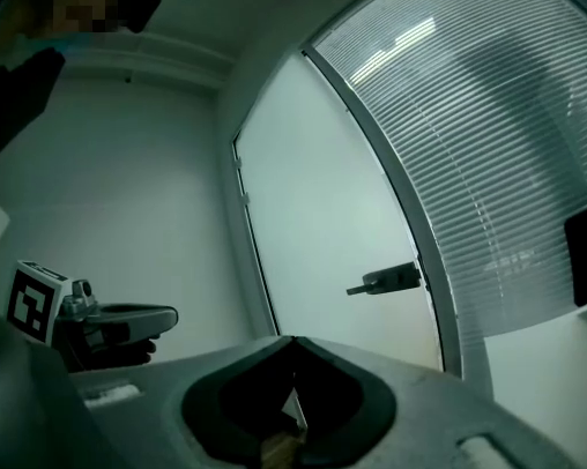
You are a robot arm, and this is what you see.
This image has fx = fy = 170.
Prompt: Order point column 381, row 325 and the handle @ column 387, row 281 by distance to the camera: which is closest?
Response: The handle @ column 387, row 281

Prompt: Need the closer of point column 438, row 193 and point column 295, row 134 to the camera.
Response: Point column 438, row 193

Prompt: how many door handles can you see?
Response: I can see one door handle.

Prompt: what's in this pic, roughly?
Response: A tilted, greenish view of a room with a pale closed door, a window with horizontal blinds beside it, dark gripper parts in the foreground and a device with a black-and-white square marker on the left.

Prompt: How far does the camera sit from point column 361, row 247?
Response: Approx. 61.6 cm

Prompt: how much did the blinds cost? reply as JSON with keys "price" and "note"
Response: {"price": null, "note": "can't tell the price of the blinds from a photo"}

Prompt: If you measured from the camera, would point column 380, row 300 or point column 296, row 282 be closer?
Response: Point column 380, row 300

